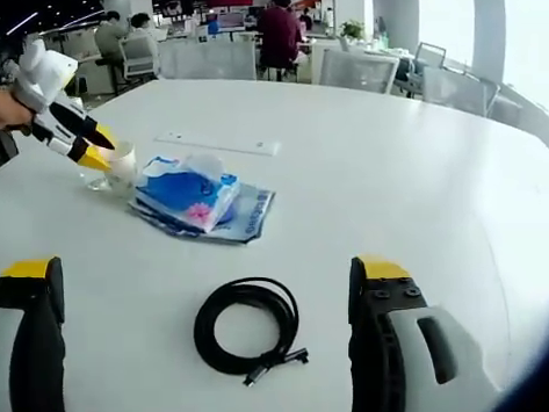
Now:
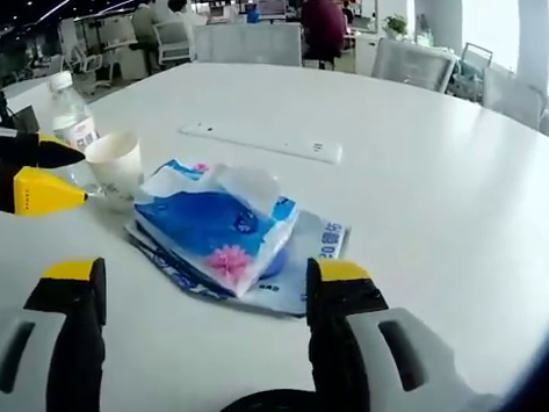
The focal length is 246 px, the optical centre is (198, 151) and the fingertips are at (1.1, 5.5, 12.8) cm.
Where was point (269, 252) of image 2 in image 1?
[221, 203]
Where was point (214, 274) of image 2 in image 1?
[190, 220]
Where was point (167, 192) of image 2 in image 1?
[157, 173]
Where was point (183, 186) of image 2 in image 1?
[167, 169]
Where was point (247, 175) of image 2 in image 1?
[204, 160]
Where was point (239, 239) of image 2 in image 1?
[204, 199]
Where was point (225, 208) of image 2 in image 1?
[194, 181]
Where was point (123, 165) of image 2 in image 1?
[125, 162]
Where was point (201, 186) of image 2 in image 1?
[178, 169]
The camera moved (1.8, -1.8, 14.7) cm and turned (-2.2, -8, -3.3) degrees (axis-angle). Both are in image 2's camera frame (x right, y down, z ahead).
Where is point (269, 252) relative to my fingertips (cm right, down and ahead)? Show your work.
Same point in image 1: (221, 203)
Lens distortion: too large to triangulate
Depth by eye ≈ 18.4 cm
Right of the camera ≈ 5.8 cm
Down from the camera ≈ 8.3 cm
From the fingertips = (right, down, depth) - fingertips = (5.8, 8.3, 18.4) - (1.1, 5.5, 12.8) = (4.7, 2.8, 5.6) cm
Between the fingers? no
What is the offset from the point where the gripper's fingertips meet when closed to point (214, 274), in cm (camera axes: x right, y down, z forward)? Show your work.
Same point in image 1: (190, 220)
Lens distortion: too large to triangulate
Depth by eye ≈ 18.5 cm
Right of the camera ≈ 1.3 cm
Down from the camera ≈ 10.2 cm
From the fingertips = (right, down, depth) - fingertips = (1.3, 10.2, 18.5) - (1.1, 5.5, 12.8) = (0.2, 4.7, 5.7) cm
Between the fingers? no
